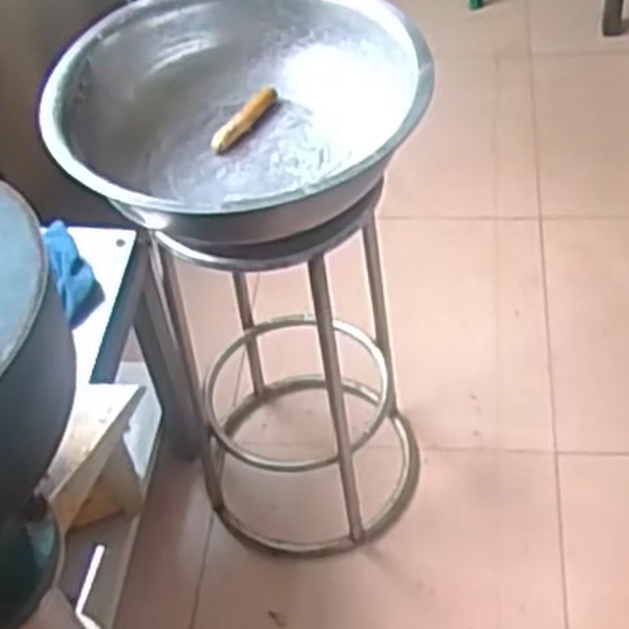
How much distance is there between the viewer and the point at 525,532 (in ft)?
5.343

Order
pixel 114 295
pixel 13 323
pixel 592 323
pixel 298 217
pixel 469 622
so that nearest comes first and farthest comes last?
pixel 13 323 → pixel 298 217 → pixel 114 295 → pixel 469 622 → pixel 592 323

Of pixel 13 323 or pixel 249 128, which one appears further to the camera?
pixel 249 128

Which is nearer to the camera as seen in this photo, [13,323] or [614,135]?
[13,323]

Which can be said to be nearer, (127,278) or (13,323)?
(13,323)

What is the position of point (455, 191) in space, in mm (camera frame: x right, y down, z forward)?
(314, -274, 2194)

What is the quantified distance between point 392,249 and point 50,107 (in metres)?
1.090

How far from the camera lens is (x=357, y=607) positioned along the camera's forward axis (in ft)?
5.148

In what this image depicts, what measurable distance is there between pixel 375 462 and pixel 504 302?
0.475 m

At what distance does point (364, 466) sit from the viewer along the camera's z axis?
170.8cm

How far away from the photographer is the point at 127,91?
1.216 metres

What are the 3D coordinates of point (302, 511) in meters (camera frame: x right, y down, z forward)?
(-0.019, 0.325, 1.628)

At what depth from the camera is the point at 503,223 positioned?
2.141 meters

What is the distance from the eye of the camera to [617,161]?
2.262 m

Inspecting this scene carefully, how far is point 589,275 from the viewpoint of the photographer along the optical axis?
2025 mm

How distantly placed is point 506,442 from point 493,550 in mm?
216

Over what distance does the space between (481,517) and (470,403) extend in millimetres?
240

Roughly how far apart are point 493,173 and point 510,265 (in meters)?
0.286

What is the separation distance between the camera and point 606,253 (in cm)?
206.9

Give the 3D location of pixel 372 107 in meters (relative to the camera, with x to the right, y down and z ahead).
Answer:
(0.074, -0.261, 1.245)

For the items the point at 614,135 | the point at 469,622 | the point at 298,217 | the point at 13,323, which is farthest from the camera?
the point at 614,135

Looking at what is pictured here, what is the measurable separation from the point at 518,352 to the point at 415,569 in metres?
0.505

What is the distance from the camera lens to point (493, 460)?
1.729 meters
